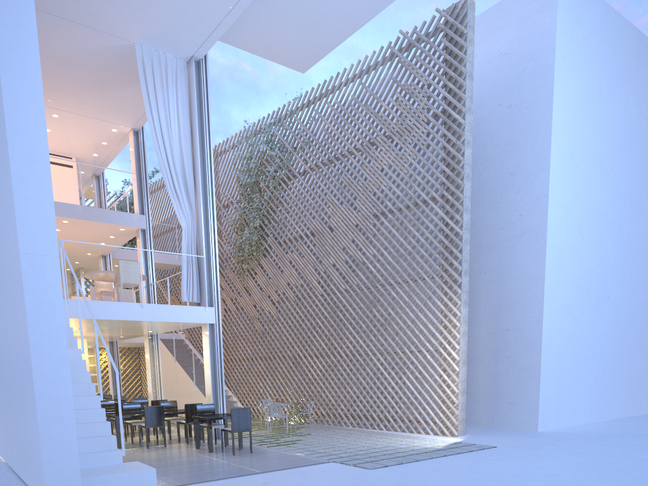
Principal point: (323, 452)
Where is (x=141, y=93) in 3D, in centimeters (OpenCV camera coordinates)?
(-199, -390, 567)

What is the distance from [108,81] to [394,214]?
10.8ft

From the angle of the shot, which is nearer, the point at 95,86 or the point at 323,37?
the point at 323,37

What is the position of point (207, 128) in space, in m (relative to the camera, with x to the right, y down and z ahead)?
(-1.16, -3.22, 5.17)

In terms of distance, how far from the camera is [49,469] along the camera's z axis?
296cm

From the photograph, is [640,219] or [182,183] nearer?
[182,183]

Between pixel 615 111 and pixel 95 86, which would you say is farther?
pixel 615 111

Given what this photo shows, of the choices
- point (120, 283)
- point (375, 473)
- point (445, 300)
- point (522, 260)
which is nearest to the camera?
point (375, 473)

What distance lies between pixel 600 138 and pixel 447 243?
2454 mm

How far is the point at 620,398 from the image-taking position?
274 inches

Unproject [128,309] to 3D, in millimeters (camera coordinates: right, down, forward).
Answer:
(-1847, -1351, 4911)

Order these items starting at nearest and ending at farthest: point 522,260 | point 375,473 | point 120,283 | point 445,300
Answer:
1. point 375,473
2. point 120,283
3. point 445,300
4. point 522,260

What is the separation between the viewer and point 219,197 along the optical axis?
810 cm

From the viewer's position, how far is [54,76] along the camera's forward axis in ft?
17.4

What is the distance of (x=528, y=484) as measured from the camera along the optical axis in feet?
10.8

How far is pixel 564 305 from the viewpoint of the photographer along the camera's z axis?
5855mm

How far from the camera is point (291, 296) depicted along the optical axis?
7.09 meters

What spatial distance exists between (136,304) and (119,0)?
2382 mm

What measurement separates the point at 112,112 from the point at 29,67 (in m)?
4.03

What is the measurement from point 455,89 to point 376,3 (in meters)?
1.01

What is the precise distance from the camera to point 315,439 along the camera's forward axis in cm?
550

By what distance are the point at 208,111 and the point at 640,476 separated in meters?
5.10

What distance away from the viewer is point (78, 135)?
664 centimetres
